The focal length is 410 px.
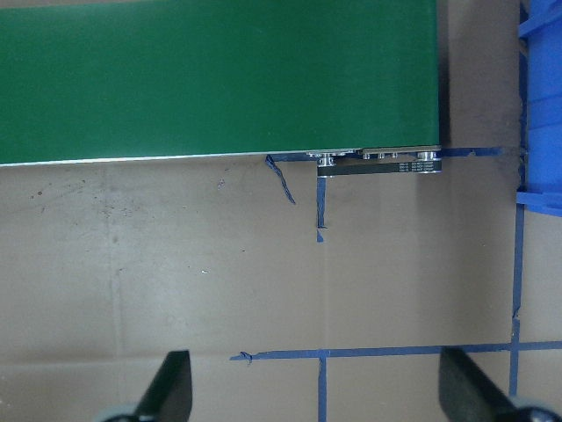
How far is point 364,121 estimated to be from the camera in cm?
40.5

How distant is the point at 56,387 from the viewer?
499mm

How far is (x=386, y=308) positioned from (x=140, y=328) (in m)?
0.300

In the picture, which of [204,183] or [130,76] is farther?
[204,183]

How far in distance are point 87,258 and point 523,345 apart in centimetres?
54.1

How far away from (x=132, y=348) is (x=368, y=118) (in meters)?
0.383

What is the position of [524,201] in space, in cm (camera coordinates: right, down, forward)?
(27.6, -1.1, 46.4)

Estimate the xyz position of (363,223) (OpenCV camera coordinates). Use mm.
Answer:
(96, 15, 485)

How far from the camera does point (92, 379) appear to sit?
49.9cm

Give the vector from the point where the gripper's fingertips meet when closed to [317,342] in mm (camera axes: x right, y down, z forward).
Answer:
(30, 102, 338)

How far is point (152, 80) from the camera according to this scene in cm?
40.0

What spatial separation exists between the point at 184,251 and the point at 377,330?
251 mm

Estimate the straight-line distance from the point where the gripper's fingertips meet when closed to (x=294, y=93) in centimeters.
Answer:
29.8

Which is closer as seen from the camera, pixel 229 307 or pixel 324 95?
pixel 324 95

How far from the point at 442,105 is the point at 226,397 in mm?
435

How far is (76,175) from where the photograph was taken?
1.560 ft

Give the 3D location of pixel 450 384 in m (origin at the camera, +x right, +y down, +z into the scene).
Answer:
(0.055, 0.057, 0.135)

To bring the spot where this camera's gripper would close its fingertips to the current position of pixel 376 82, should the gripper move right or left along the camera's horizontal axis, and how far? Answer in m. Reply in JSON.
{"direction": "right", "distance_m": 0.080}

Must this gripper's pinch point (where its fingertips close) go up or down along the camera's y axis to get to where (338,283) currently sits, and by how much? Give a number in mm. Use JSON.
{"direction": "down", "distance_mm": 30}

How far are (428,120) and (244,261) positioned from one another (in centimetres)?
25.5

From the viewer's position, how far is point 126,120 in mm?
403

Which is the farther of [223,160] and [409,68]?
[223,160]

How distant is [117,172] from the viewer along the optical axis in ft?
1.561

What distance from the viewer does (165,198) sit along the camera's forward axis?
1.573 ft

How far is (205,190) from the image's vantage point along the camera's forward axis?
479mm
